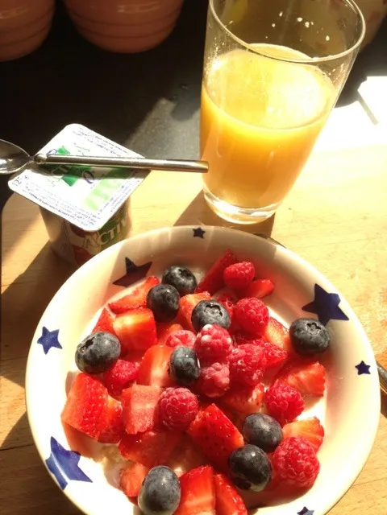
How far is it from the red strawberry at (215, 435) over to the raspberry at (296, 462), in cm? about 3.5 cm
Which is the far one, the raspberry at (296, 462) or the spoon handle? the spoon handle
the depth at the pink raspberry at (177, 408), in cm? about 33.6 cm
Camera distance of the blueberry at (97, 352), in cm? about 35.2 cm
At what distance from the camera does pixel (235, 291) appear, in cm? about 40.3 cm
